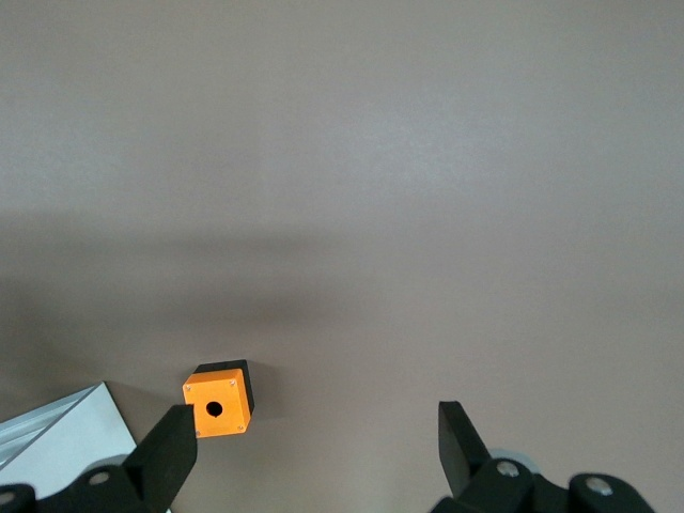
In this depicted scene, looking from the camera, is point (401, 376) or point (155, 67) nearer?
point (155, 67)

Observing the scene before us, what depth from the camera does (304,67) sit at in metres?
0.530

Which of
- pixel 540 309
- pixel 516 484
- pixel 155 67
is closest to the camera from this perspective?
pixel 516 484

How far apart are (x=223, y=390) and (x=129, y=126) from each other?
0.369m

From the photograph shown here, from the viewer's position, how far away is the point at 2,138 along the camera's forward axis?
54.4cm

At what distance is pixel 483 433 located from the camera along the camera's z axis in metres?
0.623

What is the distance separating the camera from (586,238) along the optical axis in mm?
570

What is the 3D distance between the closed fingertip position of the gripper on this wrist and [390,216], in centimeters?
42.4

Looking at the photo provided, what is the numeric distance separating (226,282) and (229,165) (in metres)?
0.162

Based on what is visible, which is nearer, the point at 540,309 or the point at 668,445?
the point at 540,309

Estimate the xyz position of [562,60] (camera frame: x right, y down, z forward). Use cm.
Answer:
(28.1, -25.5, 52.8)

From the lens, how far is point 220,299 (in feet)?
1.918

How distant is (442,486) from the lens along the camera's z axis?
0.640 meters

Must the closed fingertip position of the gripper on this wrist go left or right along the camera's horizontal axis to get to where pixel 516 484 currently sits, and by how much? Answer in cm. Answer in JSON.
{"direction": "right", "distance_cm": 5.2}

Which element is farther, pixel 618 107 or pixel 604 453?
pixel 604 453

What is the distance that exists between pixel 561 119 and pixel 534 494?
559 mm

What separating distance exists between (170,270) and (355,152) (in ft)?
0.997

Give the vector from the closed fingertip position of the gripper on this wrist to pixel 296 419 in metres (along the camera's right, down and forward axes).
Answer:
(-0.061, 0.182, 0.455)

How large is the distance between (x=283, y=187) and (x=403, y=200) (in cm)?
16.2

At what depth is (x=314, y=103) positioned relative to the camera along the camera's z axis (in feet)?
1.764

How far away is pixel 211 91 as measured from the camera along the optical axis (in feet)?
1.754

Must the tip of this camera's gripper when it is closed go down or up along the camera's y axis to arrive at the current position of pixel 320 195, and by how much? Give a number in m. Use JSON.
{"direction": "up", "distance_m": 0.145}

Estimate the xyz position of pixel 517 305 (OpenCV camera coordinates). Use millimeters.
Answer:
(246, 67, 587)

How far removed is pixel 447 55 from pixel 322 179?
225mm

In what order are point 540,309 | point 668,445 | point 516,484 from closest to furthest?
point 516,484 < point 540,309 < point 668,445

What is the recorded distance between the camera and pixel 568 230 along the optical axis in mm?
568

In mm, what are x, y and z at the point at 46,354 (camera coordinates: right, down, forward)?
(-436, 140, 598)
